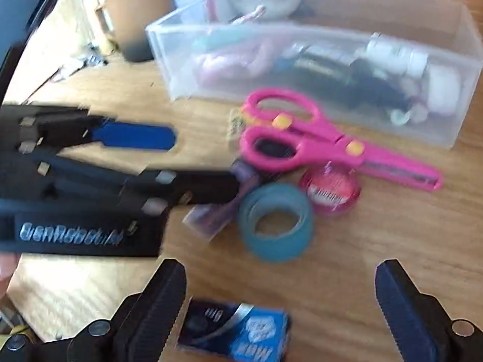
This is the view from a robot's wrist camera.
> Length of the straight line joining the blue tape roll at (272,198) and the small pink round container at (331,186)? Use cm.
3.4 centimetres
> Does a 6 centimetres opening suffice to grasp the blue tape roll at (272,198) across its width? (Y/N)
Y
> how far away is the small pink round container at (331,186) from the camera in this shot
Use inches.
6.9 inches
